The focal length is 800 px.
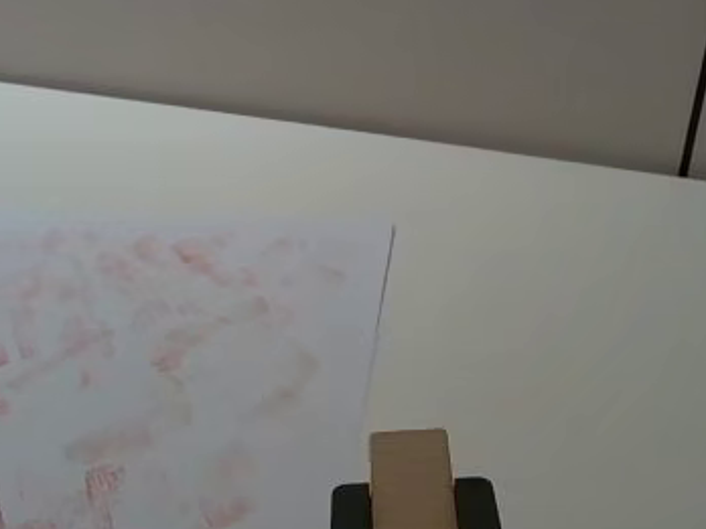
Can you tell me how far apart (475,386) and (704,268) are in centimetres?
12.5

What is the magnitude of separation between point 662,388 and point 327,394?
11.7 centimetres

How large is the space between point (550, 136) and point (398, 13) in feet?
0.336

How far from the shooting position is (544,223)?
361mm

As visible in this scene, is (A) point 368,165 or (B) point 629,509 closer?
(B) point 629,509

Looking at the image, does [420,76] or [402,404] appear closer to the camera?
[402,404]

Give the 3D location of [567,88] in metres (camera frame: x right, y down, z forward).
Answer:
(0.110, -0.090, 0.407)

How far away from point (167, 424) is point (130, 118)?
25.2 cm

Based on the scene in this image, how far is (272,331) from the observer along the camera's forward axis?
30.2 centimetres

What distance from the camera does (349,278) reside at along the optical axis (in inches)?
12.93

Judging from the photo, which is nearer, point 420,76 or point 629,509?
point 629,509

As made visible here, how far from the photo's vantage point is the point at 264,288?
324mm

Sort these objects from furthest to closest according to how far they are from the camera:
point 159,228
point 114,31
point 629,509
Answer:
1. point 114,31
2. point 159,228
3. point 629,509

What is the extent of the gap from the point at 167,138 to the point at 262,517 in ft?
0.864

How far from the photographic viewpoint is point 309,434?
0.848ft

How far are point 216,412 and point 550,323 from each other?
0.129 m

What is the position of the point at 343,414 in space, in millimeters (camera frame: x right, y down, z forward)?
(-3, 50, 266)

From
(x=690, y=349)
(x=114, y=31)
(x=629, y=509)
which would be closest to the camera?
(x=629, y=509)

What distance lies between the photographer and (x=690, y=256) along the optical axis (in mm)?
336

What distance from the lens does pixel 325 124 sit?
46.4 centimetres

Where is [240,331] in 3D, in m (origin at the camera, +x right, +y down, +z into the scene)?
(-0.042, 0.025, 0.303)

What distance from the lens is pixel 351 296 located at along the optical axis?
319 mm

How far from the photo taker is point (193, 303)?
318mm
